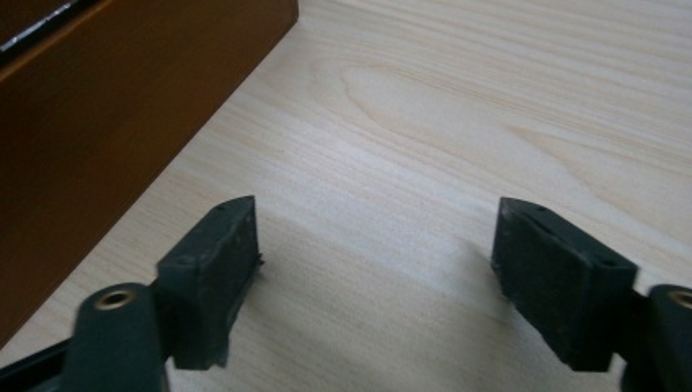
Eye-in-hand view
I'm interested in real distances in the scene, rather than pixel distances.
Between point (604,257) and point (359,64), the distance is 12cm.
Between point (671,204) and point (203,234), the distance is 14cm.
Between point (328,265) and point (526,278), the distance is 5cm.
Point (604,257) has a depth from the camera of 6cm.
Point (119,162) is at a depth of 11cm.
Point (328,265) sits 11cm from the camera.
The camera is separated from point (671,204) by 11cm.
